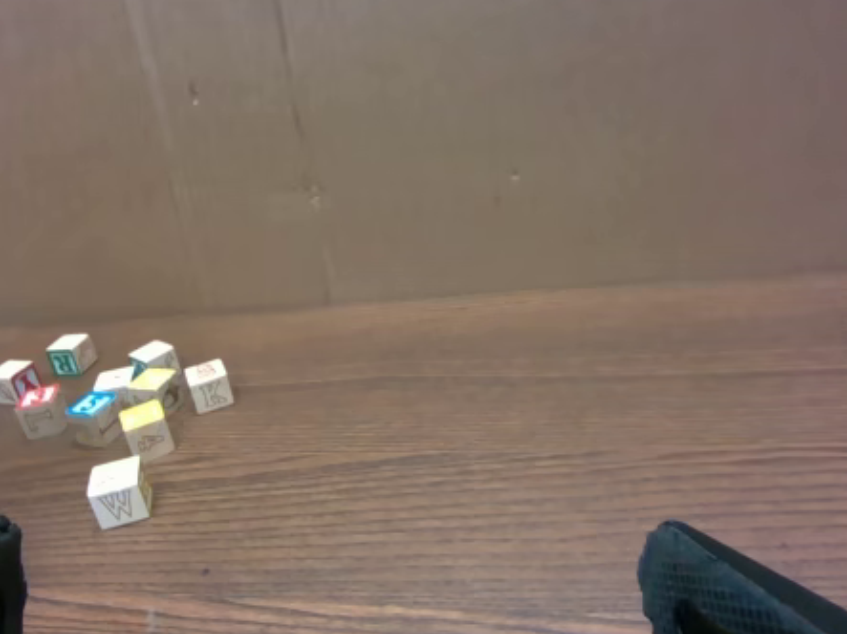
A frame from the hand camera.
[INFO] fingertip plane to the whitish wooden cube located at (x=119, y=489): 23.0 centimeters.
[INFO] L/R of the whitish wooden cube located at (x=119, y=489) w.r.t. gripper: Left.
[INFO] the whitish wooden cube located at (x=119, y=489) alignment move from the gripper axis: 14.1 centimeters left, then 17.9 centimeters down.
